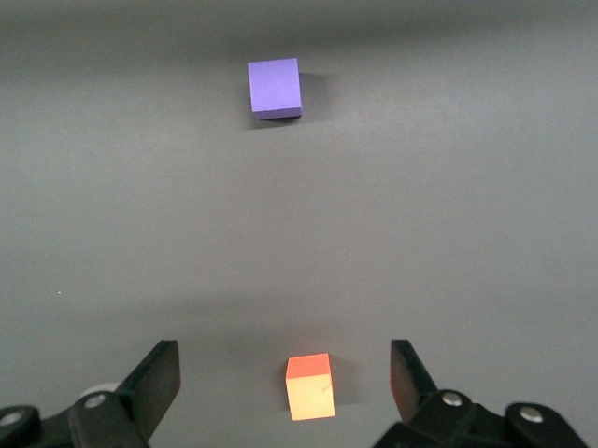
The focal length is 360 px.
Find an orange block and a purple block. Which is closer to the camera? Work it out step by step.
Orange block: pixel (308, 372), depth ≈ 50.3 cm
Purple block: pixel (275, 89), depth ≈ 45.3 cm
Comparison: 45.3 < 50.3
Closer: purple block
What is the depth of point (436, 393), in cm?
11.2
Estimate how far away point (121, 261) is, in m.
0.54
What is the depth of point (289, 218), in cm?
52.6
